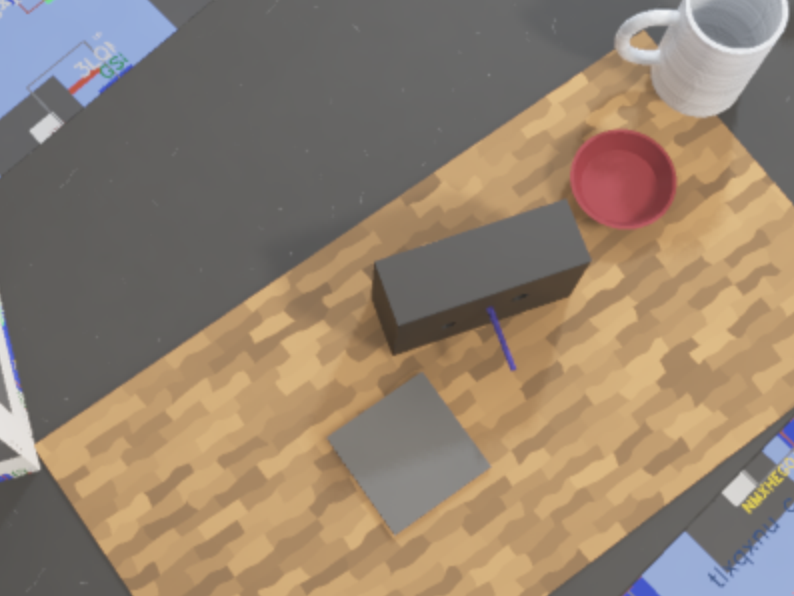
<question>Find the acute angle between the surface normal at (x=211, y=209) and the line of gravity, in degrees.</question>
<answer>Approximately 0°</answer>
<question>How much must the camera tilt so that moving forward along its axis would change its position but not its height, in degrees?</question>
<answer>Approximately 74°</answer>
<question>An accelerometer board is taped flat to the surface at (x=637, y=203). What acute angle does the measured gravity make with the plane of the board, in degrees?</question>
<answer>Approximately 89°</answer>
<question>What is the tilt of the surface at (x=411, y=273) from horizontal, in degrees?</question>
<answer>Approximately 0°</answer>
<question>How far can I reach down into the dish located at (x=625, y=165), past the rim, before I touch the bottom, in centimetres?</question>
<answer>Approximately 1.4 cm</answer>
